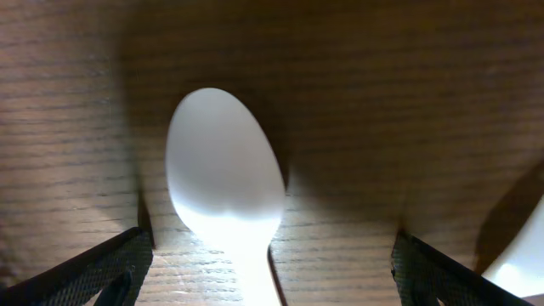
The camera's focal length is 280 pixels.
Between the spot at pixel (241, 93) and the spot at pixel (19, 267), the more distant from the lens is the spot at pixel (19, 267).
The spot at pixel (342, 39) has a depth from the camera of 2.8 inches.
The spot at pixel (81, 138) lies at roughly 3.3 inches from the camera.
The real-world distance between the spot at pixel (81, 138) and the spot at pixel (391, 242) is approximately 4.2 inches.
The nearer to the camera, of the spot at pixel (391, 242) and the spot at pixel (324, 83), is the spot at pixel (324, 83).
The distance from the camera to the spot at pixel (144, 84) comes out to 3.0 inches.
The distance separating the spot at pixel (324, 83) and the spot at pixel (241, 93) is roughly 0.9 inches.
